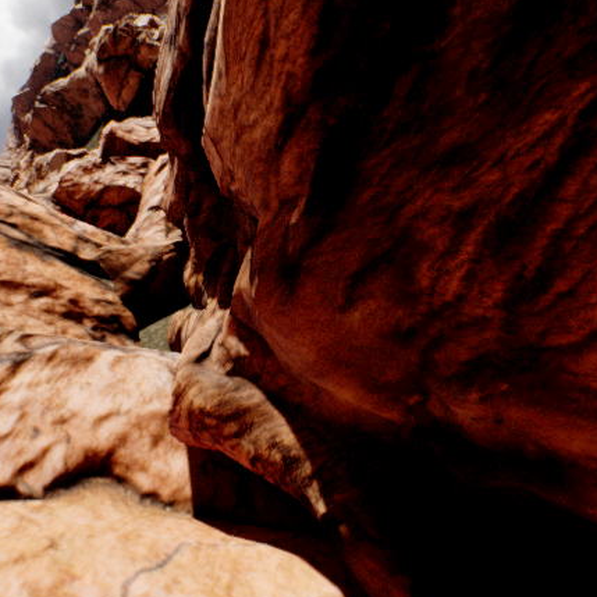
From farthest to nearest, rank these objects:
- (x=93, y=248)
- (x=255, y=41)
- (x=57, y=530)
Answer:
(x=93, y=248) → (x=57, y=530) → (x=255, y=41)

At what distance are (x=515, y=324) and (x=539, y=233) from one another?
2.91 feet

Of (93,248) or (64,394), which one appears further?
(93,248)

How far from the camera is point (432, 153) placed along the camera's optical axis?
16.2ft

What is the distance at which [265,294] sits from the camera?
6.71 metres

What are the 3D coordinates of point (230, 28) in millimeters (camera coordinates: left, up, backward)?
(867, 3417, -5373)

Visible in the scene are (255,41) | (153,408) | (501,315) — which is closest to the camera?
(501,315)

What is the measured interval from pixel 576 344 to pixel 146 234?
956 inches

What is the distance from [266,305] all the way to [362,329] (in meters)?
1.60

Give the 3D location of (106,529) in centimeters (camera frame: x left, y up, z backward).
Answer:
(351, -417, -823)

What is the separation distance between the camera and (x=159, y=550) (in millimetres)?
7623

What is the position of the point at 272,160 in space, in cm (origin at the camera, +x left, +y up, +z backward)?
(37, 188, -590)

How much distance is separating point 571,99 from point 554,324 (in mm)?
1996

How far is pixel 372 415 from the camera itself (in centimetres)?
684

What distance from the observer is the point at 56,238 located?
19.9 m

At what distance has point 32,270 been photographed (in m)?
17.4

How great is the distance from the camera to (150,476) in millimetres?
10042

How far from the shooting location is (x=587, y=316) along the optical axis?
3.96 meters

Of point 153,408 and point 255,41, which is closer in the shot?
point 255,41

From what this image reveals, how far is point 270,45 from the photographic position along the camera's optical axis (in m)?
5.02

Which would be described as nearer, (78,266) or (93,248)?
(78,266)

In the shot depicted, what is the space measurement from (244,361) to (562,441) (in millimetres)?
5626

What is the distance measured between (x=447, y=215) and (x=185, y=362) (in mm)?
6573
